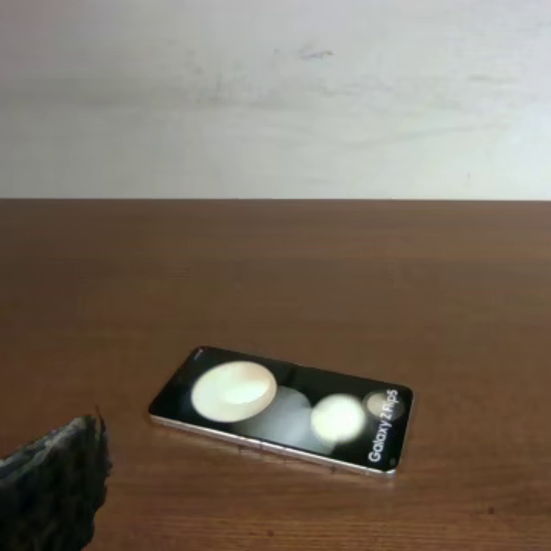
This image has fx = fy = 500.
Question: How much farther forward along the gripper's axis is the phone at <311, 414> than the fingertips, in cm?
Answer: 17.5 centimeters

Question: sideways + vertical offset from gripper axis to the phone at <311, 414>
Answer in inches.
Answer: Left 0.9 inches / down 5.7 inches

